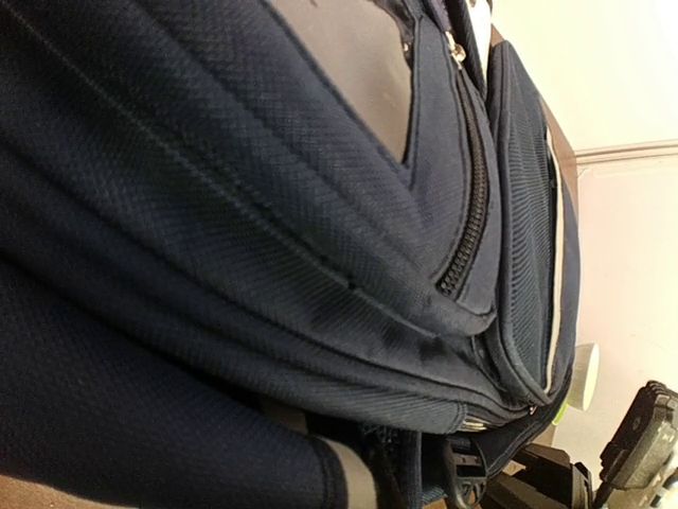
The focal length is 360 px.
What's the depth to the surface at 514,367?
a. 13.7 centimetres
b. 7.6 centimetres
a
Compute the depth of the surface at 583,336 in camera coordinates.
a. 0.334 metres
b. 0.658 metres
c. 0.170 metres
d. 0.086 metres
b
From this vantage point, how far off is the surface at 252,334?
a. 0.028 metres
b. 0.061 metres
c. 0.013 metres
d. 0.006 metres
b
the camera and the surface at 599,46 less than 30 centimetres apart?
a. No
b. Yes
a
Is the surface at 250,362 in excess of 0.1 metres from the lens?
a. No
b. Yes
a
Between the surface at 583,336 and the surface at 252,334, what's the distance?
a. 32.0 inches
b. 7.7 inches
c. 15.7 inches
a
